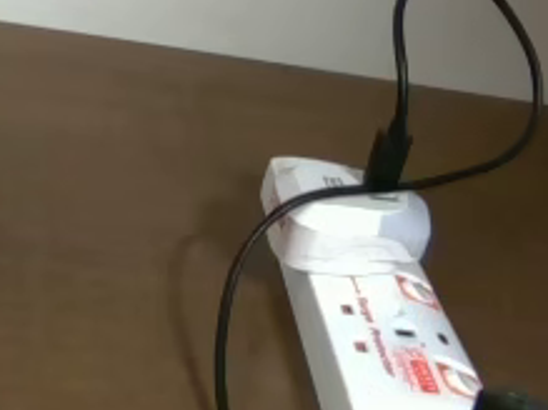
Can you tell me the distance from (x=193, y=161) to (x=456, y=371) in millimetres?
199

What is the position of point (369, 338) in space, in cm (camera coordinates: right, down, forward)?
(3.6, 5.4, 36.0)

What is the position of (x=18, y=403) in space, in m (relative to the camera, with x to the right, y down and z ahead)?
(-0.096, 0.076, 0.303)

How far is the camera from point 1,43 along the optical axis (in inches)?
21.64

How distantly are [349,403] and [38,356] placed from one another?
12.2 cm

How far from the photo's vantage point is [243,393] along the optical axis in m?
0.348

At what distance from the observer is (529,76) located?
72.0 cm

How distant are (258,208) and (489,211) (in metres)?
0.158

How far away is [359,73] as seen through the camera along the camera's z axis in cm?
68.1

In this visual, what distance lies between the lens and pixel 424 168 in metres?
0.570

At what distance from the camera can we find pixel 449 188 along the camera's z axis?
559 mm

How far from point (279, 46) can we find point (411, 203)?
0.290 m

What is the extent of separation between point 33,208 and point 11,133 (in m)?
0.075

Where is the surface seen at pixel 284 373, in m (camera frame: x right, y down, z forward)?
(0.002, 0.071, 0.366)

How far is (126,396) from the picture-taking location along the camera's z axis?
1.067 ft

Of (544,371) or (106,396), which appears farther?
(544,371)

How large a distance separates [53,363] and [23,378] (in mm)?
15

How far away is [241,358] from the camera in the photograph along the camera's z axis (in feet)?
1.196

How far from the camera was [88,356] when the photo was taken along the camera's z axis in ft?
1.102
